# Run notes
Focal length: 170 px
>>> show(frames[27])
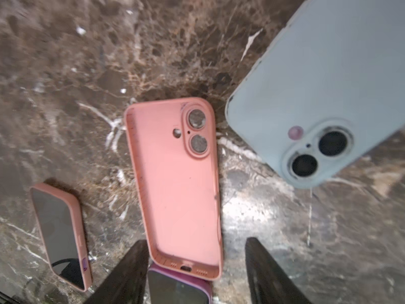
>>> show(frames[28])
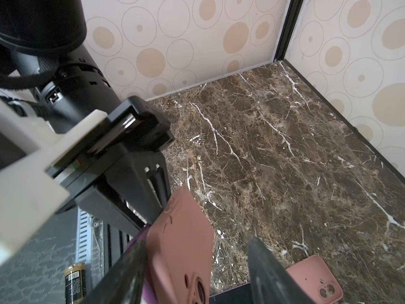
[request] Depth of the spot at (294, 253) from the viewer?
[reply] Around 388 millimetres.
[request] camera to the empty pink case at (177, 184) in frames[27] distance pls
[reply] Around 146 millimetres.
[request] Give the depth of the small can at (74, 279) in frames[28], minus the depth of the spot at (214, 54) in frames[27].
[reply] 240 millimetres.
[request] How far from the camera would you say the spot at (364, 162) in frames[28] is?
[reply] Around 483 millimetres.
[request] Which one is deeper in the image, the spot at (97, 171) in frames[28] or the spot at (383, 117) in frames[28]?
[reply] The spot at (383, 117) in frames[28].
